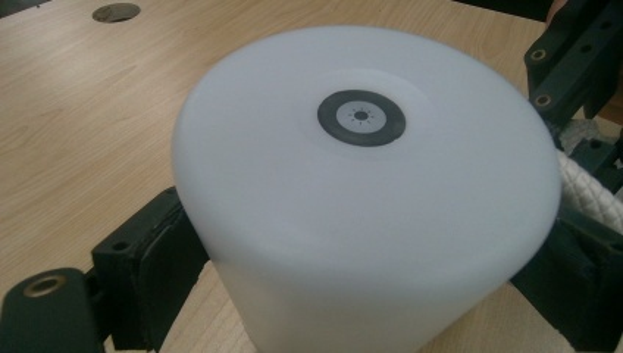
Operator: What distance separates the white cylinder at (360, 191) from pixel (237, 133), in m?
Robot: About 0.027 m, straight-line.
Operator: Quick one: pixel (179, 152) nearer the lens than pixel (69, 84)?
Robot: yes
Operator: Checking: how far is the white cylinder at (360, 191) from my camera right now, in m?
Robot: Approximately 0.055 m.
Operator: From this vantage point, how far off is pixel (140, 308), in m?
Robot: 0.066 m or so.
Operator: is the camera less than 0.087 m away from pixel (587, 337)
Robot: yes
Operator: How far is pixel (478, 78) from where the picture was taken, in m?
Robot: Approximately 0.075 m.
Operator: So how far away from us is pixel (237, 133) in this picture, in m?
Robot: 0.063 m from the camera.
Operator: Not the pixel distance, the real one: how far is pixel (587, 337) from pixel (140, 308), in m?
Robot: Roughly 0.089 m in a straight line.
